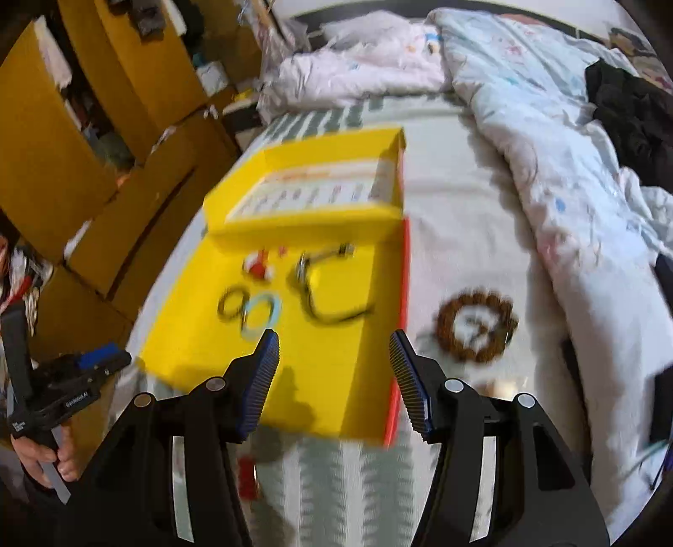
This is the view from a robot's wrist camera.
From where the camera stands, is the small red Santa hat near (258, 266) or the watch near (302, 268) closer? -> The watch
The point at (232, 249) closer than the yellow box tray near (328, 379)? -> No
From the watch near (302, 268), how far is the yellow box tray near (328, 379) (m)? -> 0.132 m
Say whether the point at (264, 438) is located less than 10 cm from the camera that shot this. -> No
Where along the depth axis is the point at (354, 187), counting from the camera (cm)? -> 38.9 cm
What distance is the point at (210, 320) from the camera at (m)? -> 0.349 m
